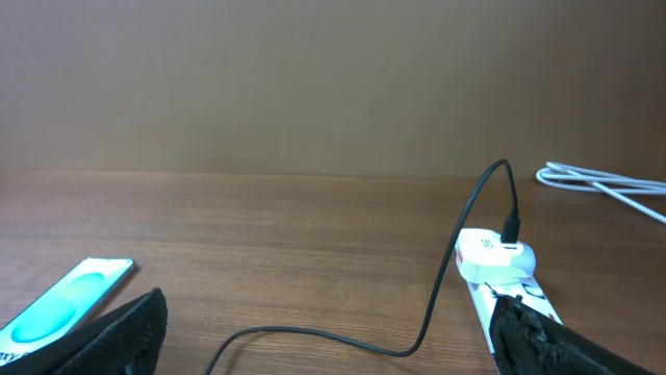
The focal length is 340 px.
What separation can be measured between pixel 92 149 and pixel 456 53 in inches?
27.98

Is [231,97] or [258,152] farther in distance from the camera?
[258,152]

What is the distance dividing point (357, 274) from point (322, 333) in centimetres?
9.4

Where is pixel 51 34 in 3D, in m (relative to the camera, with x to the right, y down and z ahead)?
(-0.484, -0.264, 0.582)

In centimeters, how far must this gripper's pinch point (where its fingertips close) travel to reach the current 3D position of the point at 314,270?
31.2

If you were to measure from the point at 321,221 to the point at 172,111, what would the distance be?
361 millimetres

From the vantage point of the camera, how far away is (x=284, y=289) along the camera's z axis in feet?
1.22

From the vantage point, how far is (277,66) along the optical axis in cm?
57.5

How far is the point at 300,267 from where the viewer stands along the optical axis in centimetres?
40.6

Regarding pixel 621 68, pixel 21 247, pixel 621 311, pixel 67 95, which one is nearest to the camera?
pixel 621 311

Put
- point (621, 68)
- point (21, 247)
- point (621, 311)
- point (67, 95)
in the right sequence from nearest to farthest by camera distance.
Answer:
point (621, 311), point (21, 247), point (621, 68), point (67, 95)

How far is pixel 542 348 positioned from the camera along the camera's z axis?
0.239 ft

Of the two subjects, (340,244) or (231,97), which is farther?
(231,97)

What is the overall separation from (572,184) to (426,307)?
438 mm

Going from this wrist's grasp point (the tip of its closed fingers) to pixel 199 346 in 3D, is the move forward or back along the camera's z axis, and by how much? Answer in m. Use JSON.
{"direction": "forward", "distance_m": 0.210}

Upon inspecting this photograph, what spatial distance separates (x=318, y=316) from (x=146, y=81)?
52.5 centimetres

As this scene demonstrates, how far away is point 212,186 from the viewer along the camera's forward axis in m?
0.61

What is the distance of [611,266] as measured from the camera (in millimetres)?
397

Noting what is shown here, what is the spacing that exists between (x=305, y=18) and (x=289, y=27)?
29 mm

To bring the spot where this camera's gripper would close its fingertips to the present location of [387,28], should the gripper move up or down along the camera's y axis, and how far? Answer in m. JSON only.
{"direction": "up", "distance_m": 0.286}

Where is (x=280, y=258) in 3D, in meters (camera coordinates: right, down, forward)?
(-0.061, 0.090, 0.421)

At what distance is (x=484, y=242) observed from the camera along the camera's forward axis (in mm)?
342

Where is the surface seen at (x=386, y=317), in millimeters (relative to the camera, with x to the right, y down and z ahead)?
(56, 129, 333)

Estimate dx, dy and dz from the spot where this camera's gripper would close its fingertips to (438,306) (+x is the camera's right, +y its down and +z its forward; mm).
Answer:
(112, 88, 250)

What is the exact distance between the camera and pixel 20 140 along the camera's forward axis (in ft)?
2.23

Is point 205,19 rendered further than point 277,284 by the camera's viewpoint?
Yes

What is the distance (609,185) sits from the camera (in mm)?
583
